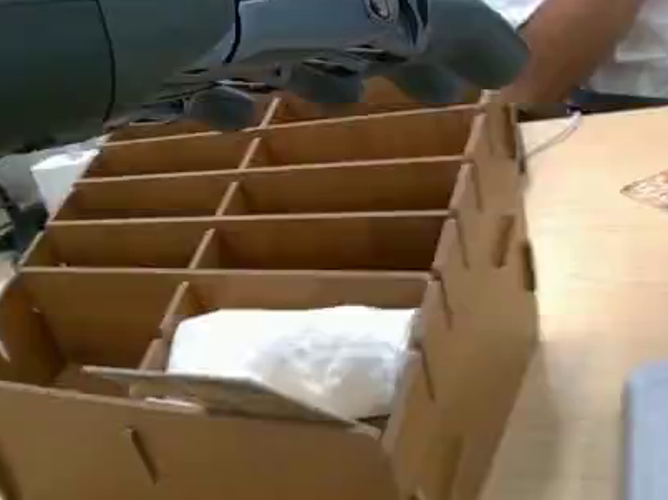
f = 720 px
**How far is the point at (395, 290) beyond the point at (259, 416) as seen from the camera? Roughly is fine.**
3 cm.

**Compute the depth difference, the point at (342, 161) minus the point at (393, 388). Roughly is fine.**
9 cm.

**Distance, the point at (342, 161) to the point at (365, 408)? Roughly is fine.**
12 cm.

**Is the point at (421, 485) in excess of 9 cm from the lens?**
Yes.

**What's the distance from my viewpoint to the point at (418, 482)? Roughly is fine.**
20 cm.

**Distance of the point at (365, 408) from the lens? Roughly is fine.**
20 cm.

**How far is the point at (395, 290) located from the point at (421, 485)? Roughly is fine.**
6 cm.

